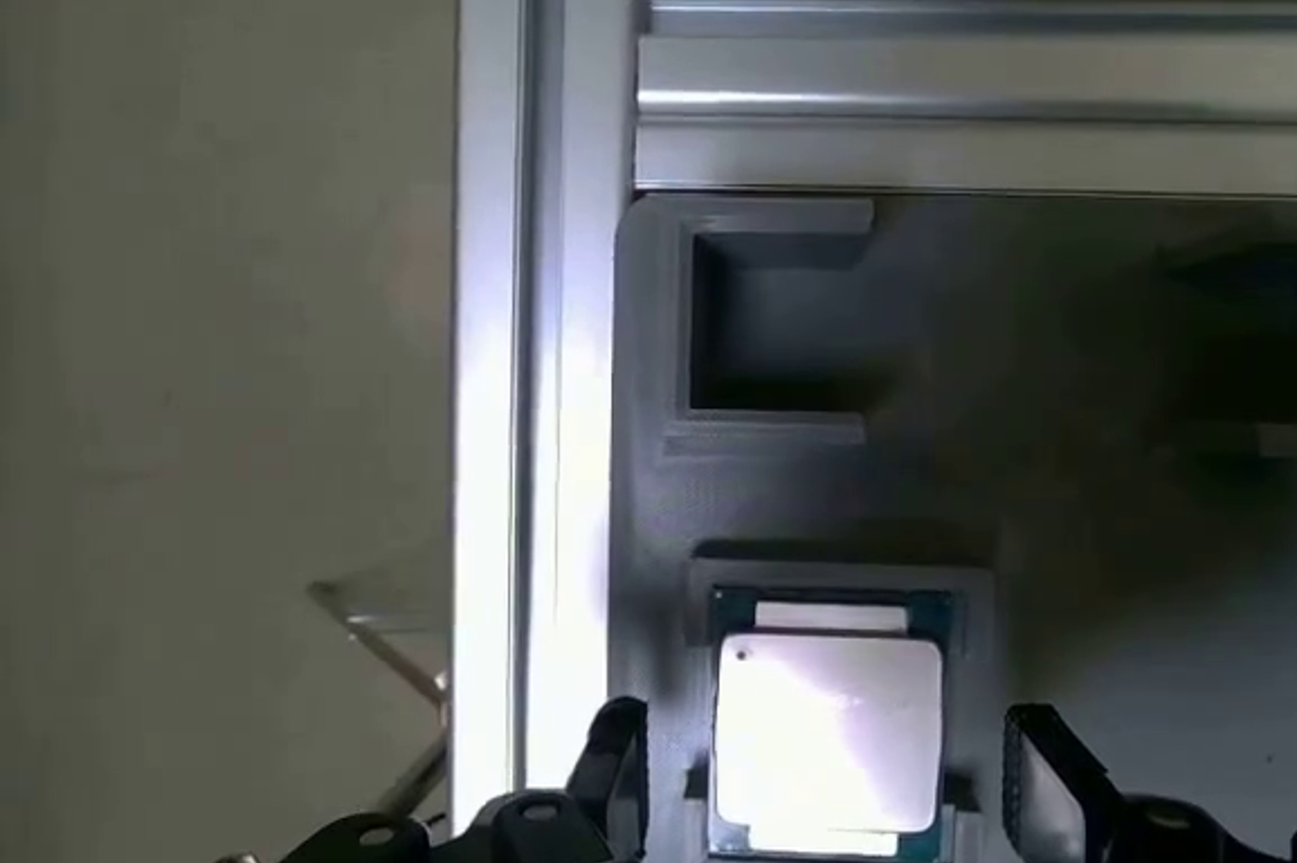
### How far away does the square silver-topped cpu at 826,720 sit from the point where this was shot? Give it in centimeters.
Its depth is about 16.1 cm.

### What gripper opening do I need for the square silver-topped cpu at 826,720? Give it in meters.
My estimate is 0.041 m.

